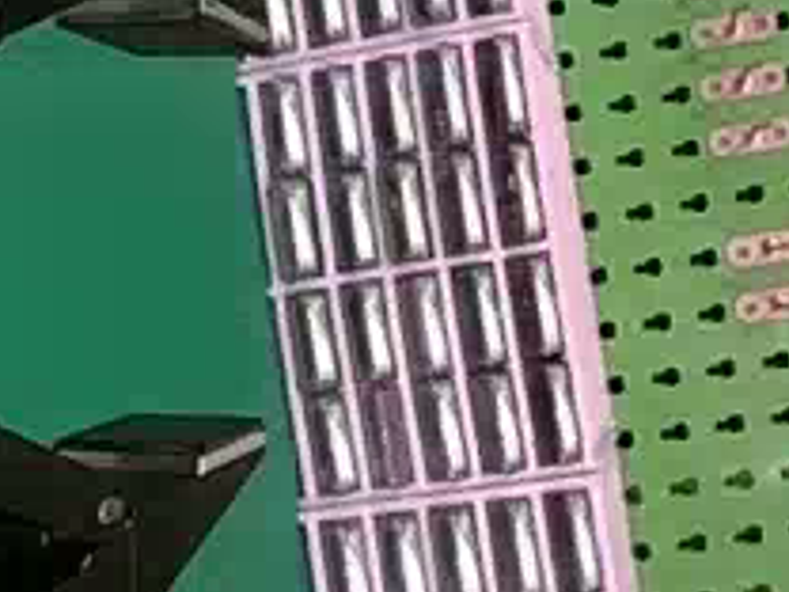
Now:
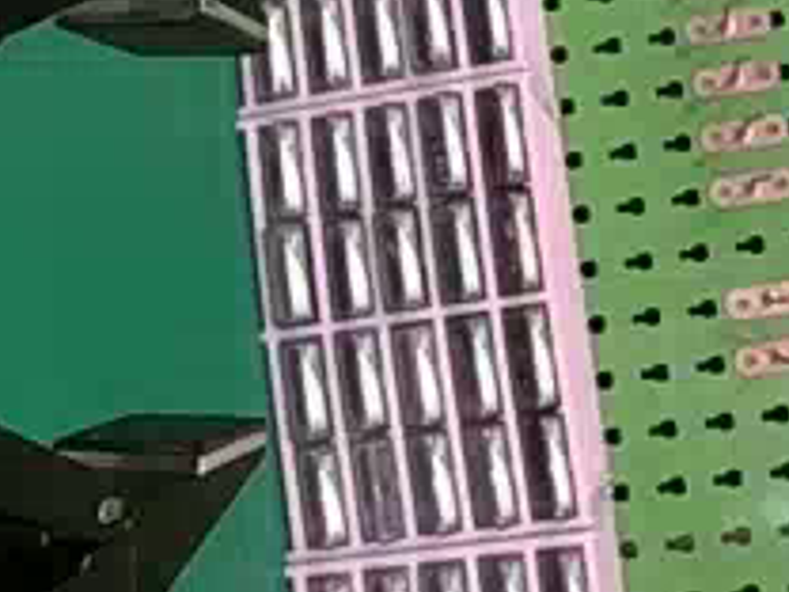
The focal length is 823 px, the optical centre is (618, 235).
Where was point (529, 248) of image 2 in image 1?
[531, 199]
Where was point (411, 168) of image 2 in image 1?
[412, 121]
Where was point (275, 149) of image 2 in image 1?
[275, 104]
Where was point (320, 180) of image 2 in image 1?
[322, 134]
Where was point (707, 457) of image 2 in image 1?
[709, 403]
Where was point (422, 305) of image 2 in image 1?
[427, 256]
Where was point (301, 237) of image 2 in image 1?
[305, 191]
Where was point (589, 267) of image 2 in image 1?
[591, 218]
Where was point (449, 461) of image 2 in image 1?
[456, 408]
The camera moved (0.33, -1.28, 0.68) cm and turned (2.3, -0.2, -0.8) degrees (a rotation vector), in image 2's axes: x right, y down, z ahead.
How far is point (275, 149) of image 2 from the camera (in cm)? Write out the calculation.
Match in image 1: (275, 104)
Lens distortion: small
With the camera's turn undone = (275, 104) rotated by (-2.3, 0.2, 0.8) degrees = (282, 133)
Parallax in y = 133 − 149 = -16 px
Pixels from centre = 133 − 235 = -102 px
Depth = (focal length × move down − pixels from centre × move ahead) / parallax = (823 × (-1.28) − (-102) × 0.68) / (-16) = (-1053.44 − (-69.36)) / (-16) = -984.08 / (-16) = 61.5 cm
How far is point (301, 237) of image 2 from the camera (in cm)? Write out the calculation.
Match in image 1: (305, 191)
Lens distortion: small
With the camera's turn undone = (305, 191) rotated by (-2.3, 0.2, 0.8) degrees = (309, 220)
Parallax in y = 220 − 237 = -17 px
Pixels from centre = 220 − 235 = -15 px
Depth = (focal length × move down − pixels from centre × move ahead) / parallax = (823 × (-1.28) − (-15) × 0.68) / (-17) = (-1053.44 − (-10.2)) / (-17) = -1043.24 / (-17) = 61.4 cm
